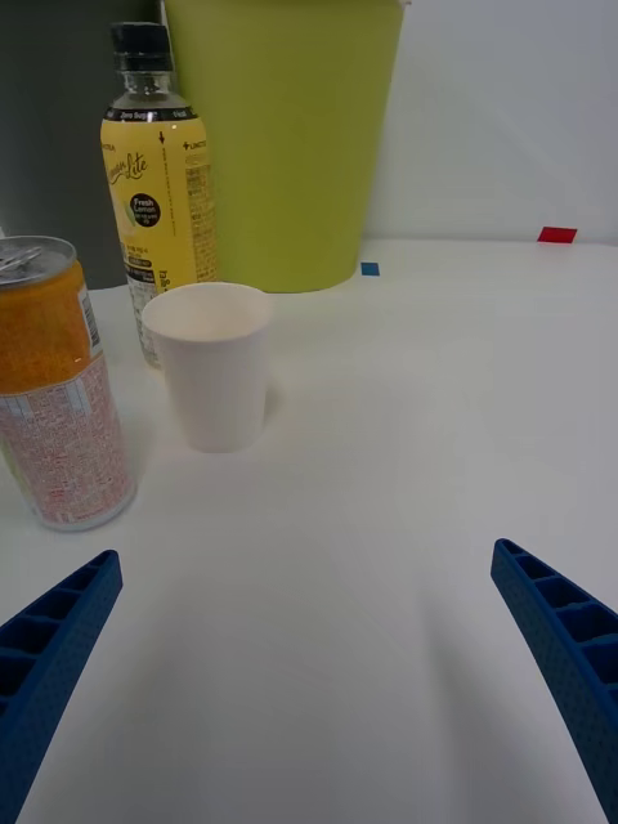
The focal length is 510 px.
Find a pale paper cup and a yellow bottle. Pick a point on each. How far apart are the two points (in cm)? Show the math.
Pale paper cup: at (209, 365), depth ~ 25.5 cm
Yellow bottle: at (157, 180), depth ~ 29.0 cm
Difference across the image ~ 11.6 cm
Depth difference = 29.0 - 25.5 = 3.5 cm
Straight-line distance = sqrt(difference across the image**2 + depth difference**2) = sqrt(11.6**2 + 3.5**2) = 12.1 cm
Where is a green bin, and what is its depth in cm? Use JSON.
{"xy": [285, 135], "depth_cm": 39.3}
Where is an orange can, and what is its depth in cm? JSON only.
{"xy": [56, 386], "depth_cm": 20.5}
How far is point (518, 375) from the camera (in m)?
0.381
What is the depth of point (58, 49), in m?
0.363
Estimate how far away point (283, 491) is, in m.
0.281
